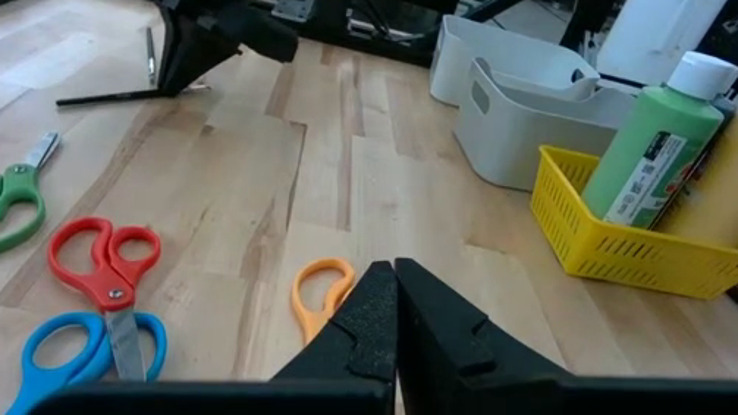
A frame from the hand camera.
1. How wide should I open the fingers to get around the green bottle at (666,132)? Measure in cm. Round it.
5
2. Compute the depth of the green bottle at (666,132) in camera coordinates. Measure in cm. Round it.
29
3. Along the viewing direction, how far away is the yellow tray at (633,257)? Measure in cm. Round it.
33
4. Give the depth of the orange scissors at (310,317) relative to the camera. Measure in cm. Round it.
25
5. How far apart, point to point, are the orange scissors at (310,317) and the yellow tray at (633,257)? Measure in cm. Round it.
24
